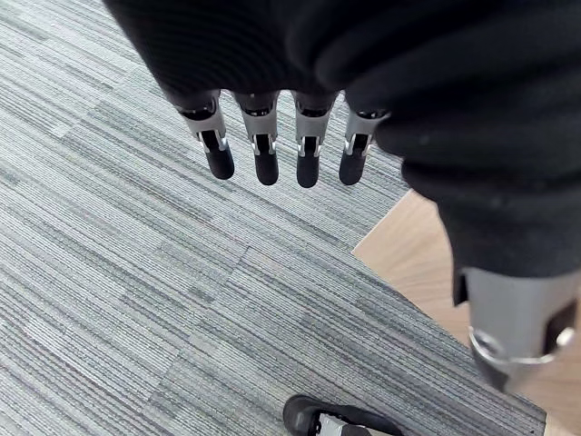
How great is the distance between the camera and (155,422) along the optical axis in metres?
0.421

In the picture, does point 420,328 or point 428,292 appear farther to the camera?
point 420,328

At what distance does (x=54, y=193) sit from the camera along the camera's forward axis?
0.539 meters

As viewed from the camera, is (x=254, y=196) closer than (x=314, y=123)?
No

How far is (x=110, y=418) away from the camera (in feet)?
1.372

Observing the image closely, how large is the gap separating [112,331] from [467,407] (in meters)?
0.602

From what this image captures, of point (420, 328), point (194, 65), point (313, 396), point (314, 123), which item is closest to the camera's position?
point (194, 65)

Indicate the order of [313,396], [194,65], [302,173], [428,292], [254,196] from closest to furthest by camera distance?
1. [194,65]
2. [302,173]
3. [428,292]
4. [313,396]
5. [254,196]

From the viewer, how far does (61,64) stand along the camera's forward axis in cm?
65.9

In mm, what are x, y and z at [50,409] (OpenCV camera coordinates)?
(-382, 281, 416)

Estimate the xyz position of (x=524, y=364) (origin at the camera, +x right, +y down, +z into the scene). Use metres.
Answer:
(0.058, 0.036, 0.071)

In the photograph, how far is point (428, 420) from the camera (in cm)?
44.5

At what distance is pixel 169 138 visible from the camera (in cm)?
60.4

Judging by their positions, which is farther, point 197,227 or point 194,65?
point 197,227

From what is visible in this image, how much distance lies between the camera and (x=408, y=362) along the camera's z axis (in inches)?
18.59

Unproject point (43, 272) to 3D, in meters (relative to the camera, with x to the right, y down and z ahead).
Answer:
(-0.451, 0.083, 0.484)

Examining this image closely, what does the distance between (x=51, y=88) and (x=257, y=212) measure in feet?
1.879

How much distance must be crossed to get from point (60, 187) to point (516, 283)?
715 millimetres

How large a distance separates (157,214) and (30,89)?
46.0cm

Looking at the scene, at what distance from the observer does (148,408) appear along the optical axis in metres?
0.426

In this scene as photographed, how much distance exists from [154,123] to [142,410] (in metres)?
0.554

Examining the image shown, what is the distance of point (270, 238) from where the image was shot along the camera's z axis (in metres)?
0.535

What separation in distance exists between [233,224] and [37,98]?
1.809ft
